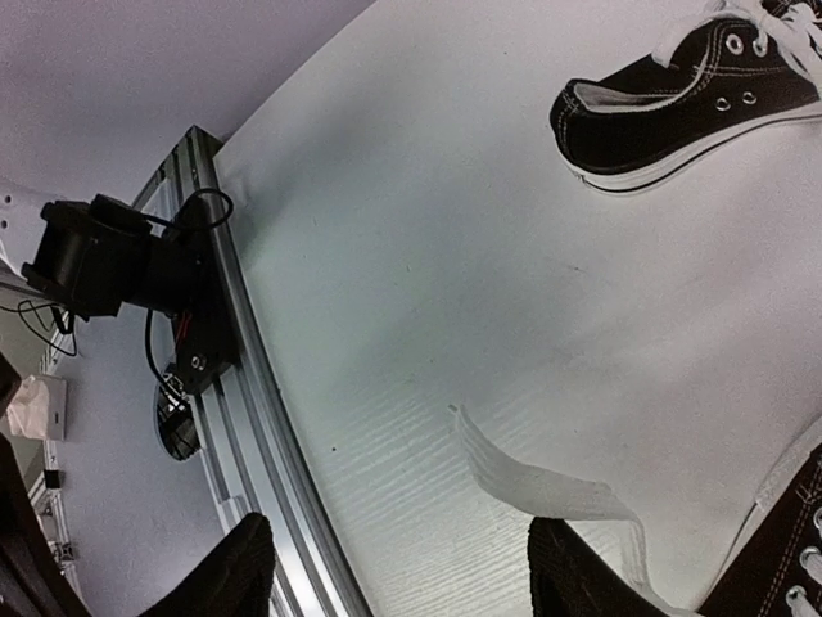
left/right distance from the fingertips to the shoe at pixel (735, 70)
154 mm right or so.
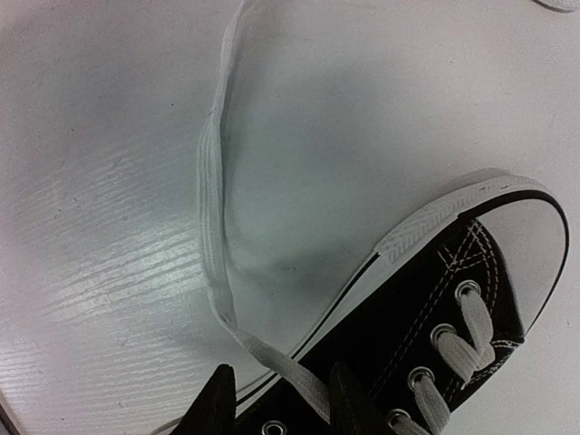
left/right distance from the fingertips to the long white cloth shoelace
58 mm right or so.
